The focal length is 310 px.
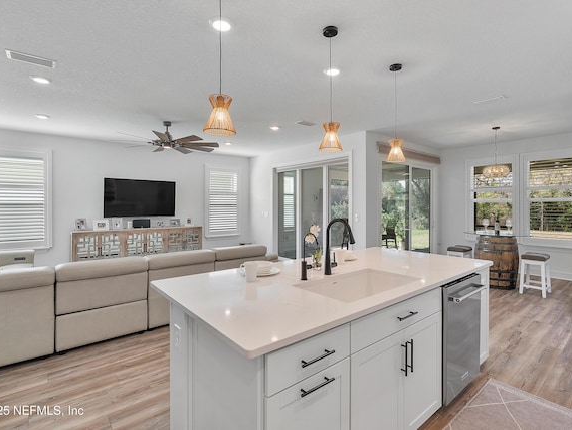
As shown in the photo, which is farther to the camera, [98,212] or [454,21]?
[98,212]

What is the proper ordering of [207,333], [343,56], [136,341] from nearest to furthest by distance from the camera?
[207,333]
[343,56]
[136,341]

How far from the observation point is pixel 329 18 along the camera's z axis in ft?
6.64

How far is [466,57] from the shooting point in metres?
2.55

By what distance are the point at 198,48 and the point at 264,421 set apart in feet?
8.17

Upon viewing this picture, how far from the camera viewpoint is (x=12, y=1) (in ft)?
6.23

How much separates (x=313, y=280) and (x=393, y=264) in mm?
846

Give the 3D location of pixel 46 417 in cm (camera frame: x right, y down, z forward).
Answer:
(-154, 131, 206)

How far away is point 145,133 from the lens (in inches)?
207

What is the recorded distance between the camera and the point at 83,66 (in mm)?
2779

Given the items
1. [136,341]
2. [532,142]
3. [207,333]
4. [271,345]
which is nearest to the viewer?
[271,345]

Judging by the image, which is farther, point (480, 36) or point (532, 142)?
point (532, 142)

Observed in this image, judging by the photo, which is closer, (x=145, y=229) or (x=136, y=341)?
(x=136, y=341)

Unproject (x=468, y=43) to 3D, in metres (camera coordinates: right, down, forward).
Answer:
(1.38, -1.29, 2.32)

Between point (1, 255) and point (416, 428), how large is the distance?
537 centimetres

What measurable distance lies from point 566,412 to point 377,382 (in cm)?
158

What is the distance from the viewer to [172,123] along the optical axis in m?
4.64

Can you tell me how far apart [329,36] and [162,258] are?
260 cm

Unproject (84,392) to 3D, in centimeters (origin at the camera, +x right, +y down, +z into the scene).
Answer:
(-146, 129, 232)

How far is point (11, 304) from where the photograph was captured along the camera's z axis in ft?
8.56

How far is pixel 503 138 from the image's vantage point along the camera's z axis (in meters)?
5.56

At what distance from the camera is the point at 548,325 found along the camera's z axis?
339 centimetres

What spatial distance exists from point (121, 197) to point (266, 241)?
10.2 feet
